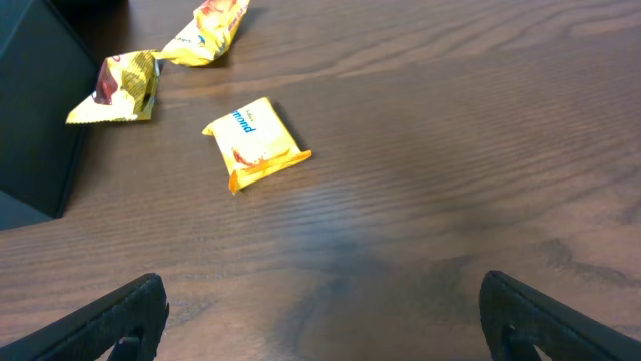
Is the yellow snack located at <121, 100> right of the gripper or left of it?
Pretty sure it's left.

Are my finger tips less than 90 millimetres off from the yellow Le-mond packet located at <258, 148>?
No

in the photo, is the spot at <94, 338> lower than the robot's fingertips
Yes.

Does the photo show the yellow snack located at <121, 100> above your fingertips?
Yes.

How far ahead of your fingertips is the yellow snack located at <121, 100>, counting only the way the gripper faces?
The yellow snack located at <121, 100>: 190 millimetres.

